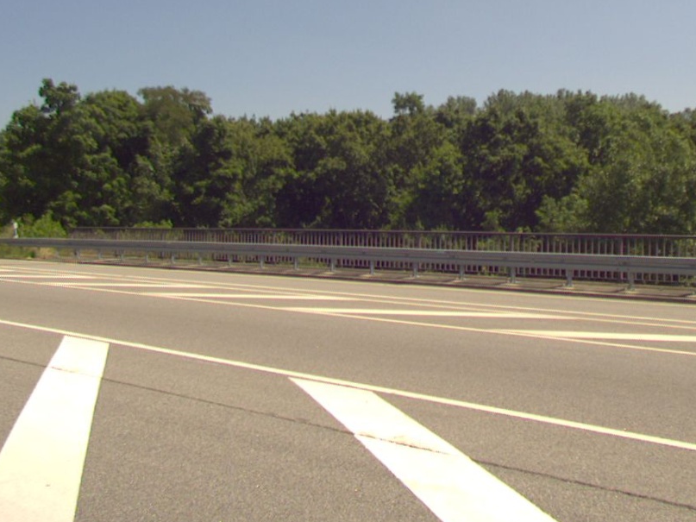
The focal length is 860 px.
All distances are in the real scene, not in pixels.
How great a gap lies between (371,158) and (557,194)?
1240 centimetres

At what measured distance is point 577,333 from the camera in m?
10.7

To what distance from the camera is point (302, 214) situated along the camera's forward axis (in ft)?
201

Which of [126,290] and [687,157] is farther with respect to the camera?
[687,157]

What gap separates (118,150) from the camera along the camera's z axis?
205 ft

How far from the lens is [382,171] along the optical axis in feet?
175

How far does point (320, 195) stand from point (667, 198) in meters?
22.3

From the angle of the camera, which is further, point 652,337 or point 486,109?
point 486,109

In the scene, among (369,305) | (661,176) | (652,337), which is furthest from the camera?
(661,176)

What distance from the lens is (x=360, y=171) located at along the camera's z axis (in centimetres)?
5282

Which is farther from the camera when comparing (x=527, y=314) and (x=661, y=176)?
(x=661, y=176)

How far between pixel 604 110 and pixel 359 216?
17620 mm

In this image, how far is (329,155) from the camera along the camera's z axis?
175 feet

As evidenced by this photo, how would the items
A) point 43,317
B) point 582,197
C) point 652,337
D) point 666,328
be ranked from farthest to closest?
point 582,197 > point 43,317 > point 666,328 > point 652,337

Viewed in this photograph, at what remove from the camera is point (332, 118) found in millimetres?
58726

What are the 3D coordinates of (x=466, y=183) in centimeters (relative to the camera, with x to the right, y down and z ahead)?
(621, -393, 4453)

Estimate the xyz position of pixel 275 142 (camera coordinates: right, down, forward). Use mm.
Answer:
(-4883, -7845, 58481)

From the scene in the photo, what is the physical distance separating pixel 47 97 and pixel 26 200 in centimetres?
534

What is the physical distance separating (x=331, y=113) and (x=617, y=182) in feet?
82.0

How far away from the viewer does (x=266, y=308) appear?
549 inches

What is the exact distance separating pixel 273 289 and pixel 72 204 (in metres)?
31.4

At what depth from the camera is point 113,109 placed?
62.6 meters

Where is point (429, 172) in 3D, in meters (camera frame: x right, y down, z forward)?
(4.37, -4.53, 45.15)
